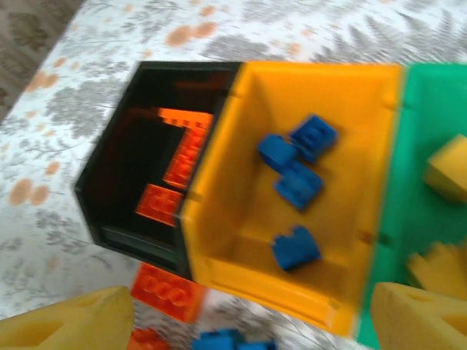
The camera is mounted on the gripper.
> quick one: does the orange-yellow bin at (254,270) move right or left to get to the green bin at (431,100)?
right
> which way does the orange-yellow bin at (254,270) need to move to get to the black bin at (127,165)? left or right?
left
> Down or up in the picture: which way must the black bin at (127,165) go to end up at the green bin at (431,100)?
up
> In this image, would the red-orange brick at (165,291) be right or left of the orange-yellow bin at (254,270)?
left
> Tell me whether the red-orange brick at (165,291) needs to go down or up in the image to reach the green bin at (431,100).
up
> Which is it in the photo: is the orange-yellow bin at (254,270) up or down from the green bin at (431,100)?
down
